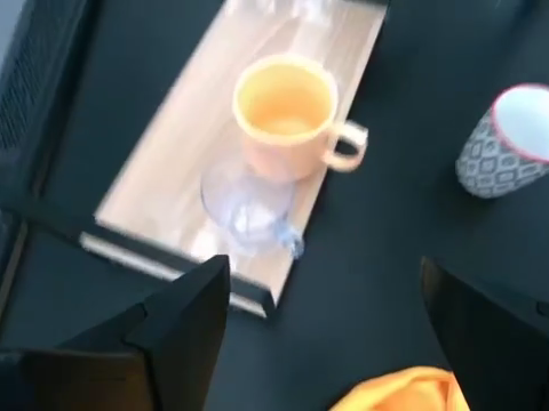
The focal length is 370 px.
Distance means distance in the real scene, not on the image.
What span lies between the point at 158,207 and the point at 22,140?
8.55 inches

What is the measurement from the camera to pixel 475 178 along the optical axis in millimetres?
388

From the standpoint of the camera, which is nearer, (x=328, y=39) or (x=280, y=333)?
(x=280, y=333)

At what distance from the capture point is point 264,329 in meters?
0.362

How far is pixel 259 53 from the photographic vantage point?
17.43 inches

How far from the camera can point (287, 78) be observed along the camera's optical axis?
33.1 cm

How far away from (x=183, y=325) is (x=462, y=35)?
0.570 metres

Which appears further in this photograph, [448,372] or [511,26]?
[511,26]

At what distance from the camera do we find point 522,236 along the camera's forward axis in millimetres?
386

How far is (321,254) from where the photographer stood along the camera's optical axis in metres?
0.388

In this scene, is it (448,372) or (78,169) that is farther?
(78,169)

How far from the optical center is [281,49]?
0.444m

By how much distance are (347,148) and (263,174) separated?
125 mm

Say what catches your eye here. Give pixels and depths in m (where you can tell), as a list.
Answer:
- shelf (188,148): 0.397 m
- glass cup (248,217)

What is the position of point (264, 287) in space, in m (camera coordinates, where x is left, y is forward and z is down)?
(0.008, 0.333, 0.073)

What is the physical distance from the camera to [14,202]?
1.327 feet

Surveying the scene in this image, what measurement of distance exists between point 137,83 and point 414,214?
38.1 centimetres

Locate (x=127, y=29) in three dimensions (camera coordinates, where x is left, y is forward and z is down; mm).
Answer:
(204, 524, -246)
